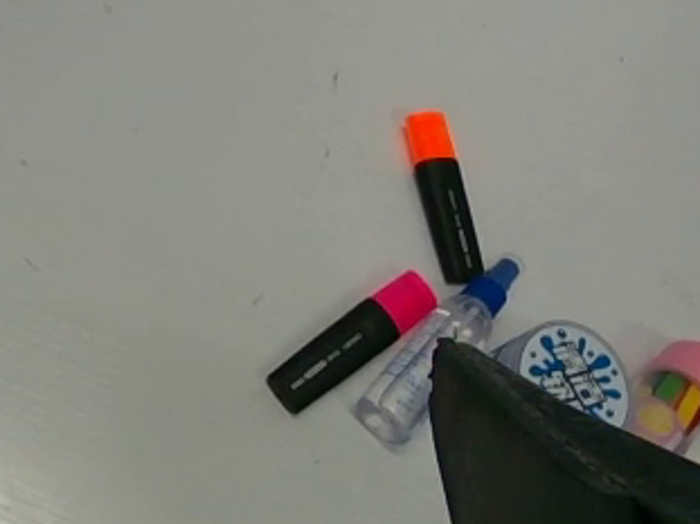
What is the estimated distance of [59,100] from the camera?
460 mm

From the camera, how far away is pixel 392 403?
0.441 meters

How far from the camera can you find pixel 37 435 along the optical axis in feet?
1.272

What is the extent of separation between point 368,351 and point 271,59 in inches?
7.41

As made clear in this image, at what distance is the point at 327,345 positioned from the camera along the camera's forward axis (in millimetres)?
449

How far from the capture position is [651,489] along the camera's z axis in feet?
0.285

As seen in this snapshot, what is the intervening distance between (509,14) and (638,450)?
55.5 cm

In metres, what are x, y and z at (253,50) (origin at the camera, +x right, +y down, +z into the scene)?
(-0.058, -0.126, 0.522)

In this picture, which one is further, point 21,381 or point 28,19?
point 28,19

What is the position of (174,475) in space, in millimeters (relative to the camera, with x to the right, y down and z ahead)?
(-82, 100, 406)

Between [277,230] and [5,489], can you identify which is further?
[277,230]

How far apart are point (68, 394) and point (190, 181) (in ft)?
0.442

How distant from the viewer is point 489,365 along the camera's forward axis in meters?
0.128

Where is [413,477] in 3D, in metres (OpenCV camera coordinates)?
(0.030, 0.109, 0.454)

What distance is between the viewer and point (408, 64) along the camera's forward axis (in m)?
0.564

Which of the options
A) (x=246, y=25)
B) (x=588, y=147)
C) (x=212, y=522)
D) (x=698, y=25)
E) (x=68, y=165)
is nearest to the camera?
(x=212, y=522)

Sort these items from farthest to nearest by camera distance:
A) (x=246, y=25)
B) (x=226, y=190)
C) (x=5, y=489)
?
1. (x=246, y=25)
2. (x=226, y=190)
3. (x=5, y=489)

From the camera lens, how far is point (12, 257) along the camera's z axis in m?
0.415

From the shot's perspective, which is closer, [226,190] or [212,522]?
[212,522]

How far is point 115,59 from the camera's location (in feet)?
1.584

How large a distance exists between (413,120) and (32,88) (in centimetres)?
22.1

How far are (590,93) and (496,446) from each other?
21.11 inches

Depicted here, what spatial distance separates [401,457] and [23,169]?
0.243 metres
